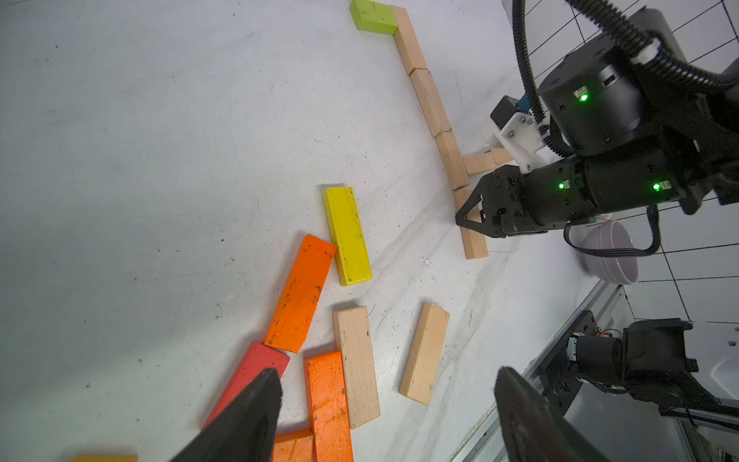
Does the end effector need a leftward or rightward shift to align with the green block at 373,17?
Going by the photo, left.
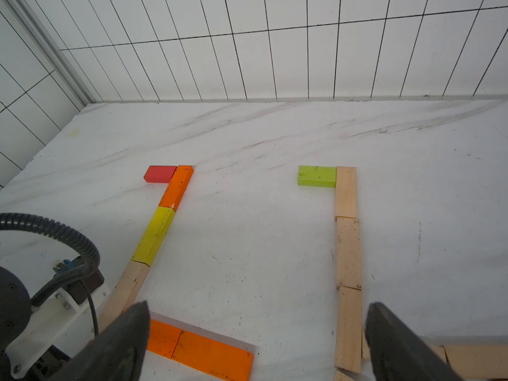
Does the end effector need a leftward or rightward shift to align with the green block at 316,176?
Going by the photo, right.
